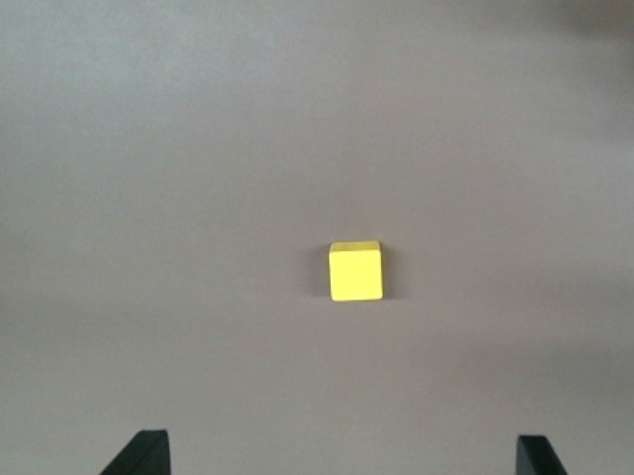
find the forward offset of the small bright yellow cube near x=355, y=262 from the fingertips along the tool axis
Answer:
39.6 cm
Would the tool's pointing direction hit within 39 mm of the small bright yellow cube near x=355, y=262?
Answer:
yes
